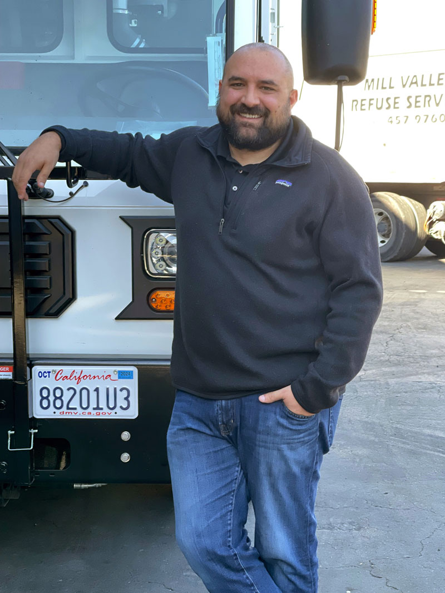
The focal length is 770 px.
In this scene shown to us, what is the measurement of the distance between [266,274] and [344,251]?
0.73 ft

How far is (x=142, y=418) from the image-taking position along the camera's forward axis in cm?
278

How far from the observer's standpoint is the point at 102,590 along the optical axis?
2.97 metres

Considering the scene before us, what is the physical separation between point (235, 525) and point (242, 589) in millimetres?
180

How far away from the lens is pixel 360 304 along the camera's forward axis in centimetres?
212

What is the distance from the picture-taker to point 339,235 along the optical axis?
2.12m

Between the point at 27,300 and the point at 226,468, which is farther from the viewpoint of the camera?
the point at 27,300

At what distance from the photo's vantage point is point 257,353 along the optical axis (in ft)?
7.13

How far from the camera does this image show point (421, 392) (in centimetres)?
567

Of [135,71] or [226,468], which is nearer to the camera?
[226,468]

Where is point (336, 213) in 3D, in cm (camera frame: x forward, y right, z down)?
(213, 31, -23)

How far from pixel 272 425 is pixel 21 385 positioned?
99 cm

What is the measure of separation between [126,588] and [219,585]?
0.89m

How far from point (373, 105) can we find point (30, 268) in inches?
368

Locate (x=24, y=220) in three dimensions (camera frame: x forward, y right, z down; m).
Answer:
(2.69, -0.69, -0.27)

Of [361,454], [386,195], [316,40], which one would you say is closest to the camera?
[316,40]

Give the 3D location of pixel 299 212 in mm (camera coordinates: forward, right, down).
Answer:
(2125, 212, -231)

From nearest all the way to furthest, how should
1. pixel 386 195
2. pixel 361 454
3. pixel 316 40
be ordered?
pixel 316 40
pixel 361 454
pixel 386 195

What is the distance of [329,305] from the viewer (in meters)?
2.17

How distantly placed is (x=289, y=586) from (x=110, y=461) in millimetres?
852

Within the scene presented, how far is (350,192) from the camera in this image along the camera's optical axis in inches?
84.3

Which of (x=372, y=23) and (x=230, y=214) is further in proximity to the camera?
(x=372, y=23)

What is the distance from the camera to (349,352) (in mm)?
2098
